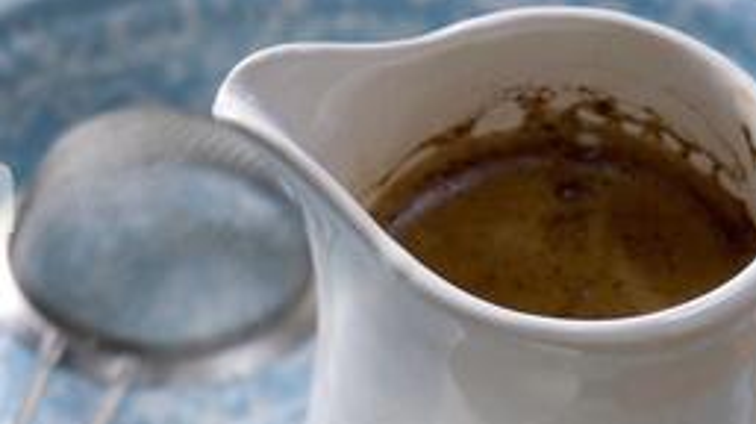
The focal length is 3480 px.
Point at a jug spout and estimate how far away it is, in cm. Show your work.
Location: (307, 110)
Opposite edges: (248, 57), (369, 166)
Apparent size = √((369 - 248)² + (166 - 57)²) = 163 px
True size ≈ 2.5 cm
Depth = focal length · true size / apparent size = 3480 · 2.5 / 163 = 53.4 cm
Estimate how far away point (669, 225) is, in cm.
56.4
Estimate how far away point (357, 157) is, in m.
0.55
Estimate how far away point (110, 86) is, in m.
0.67
